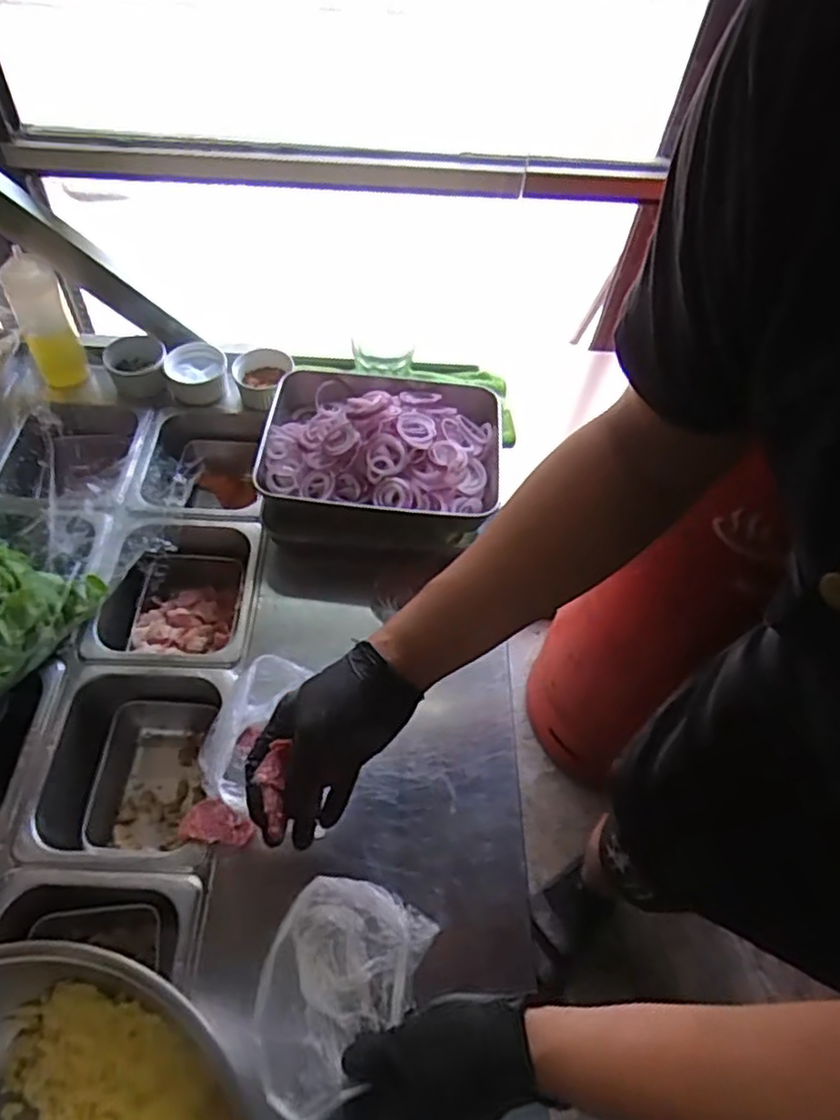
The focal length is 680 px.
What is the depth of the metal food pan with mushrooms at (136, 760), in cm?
63.7
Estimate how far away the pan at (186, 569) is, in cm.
73.5
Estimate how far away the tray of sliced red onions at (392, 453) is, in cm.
73.1
